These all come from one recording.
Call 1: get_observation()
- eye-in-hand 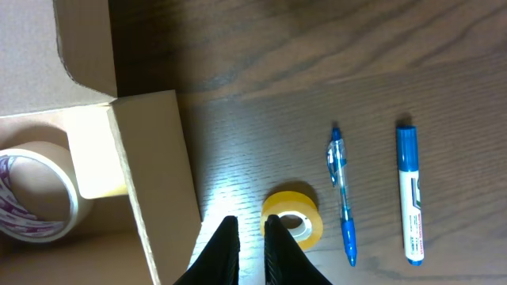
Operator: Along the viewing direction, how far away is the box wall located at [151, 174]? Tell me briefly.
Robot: Close to 16 cm.
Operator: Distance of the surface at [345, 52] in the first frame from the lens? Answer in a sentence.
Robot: I'd estimate 21 cm.
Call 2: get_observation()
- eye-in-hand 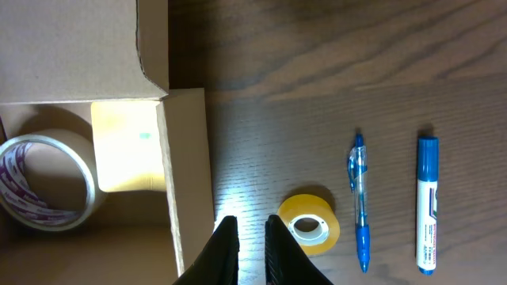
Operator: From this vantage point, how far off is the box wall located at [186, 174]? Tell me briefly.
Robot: Maybe 16 cm.
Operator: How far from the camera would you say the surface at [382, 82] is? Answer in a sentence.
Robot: The surface at [382, 82] sits about 21 cm away.
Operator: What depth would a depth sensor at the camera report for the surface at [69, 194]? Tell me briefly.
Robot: Estimated at 25 cm.
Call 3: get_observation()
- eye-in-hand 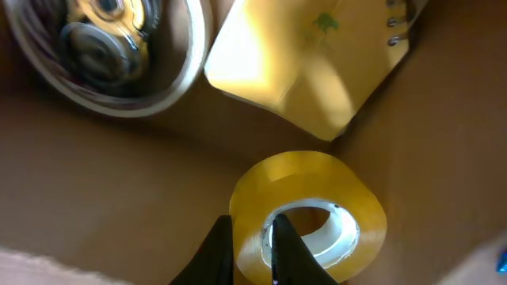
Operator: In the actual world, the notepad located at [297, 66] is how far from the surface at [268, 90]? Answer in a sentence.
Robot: They're about 2 cm apart.
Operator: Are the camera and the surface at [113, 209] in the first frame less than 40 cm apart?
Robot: Yes
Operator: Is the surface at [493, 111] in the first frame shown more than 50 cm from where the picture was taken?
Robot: No
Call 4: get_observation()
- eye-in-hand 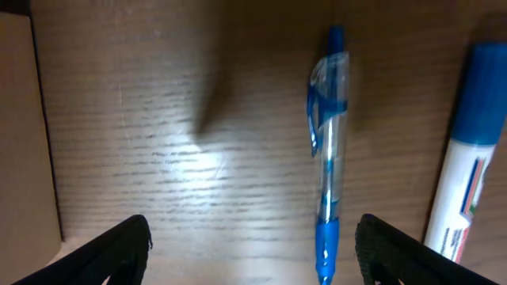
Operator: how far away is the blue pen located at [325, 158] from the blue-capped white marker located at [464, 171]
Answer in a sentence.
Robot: I'd say 6 cm.
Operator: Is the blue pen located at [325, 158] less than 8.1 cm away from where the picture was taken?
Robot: No
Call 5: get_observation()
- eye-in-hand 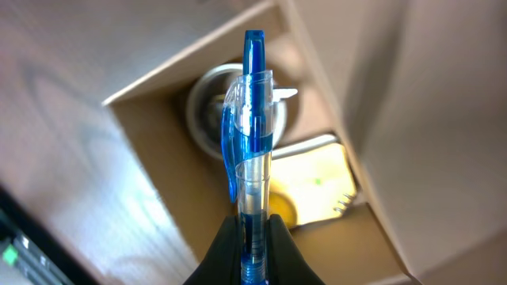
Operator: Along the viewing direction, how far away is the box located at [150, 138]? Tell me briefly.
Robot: Looks like 19 cm.
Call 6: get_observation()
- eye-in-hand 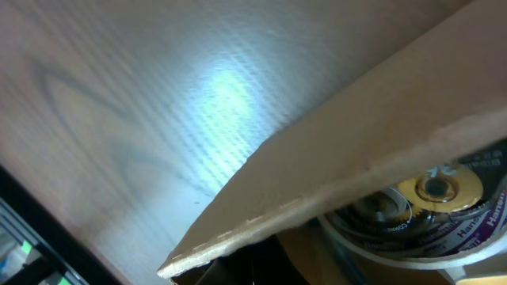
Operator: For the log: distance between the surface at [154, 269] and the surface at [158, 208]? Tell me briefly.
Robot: Somewhere around 8 cm.
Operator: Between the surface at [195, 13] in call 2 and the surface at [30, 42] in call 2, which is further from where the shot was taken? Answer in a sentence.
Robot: The surface at [195, 13] in call 2 is the more distant one.
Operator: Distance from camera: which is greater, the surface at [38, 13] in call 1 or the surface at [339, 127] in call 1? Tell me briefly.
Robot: Probably the surface at [339, 127] in call 1.
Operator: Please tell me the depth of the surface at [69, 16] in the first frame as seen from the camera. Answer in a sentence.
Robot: I'd say 9 cm.
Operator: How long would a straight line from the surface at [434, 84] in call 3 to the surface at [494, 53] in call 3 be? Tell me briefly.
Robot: Just about 2 cm.
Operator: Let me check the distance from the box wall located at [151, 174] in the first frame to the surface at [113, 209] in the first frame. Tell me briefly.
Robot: Estimated: 13 cm.
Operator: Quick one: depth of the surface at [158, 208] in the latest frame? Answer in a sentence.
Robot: I'd estimate 22 cm.
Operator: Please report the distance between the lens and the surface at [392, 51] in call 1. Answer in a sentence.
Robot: That's 21 cm.
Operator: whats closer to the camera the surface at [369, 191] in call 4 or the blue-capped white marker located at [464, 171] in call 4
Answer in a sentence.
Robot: The closer one is the blue-capped white marker located at [464, 171] in call 4.
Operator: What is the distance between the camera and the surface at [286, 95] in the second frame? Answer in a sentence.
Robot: That's 22 cm.
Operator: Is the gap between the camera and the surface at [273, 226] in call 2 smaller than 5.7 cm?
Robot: No
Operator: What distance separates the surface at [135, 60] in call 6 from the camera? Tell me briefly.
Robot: Around 17 cm.
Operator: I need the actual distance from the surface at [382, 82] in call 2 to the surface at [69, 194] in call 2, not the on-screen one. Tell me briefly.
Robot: approx 31 cm
